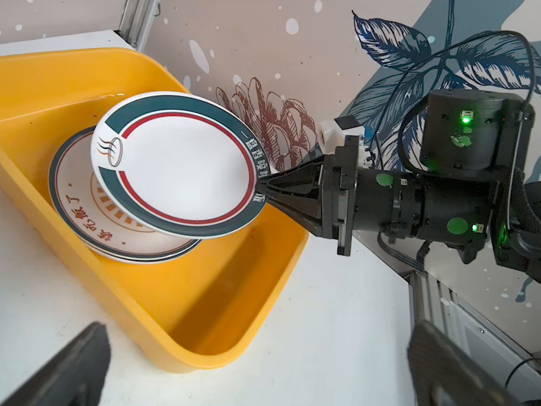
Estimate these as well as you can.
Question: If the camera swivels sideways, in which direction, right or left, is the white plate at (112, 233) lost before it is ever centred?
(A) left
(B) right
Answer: (B)

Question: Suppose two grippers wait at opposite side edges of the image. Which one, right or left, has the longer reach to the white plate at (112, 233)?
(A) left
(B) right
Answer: (B)

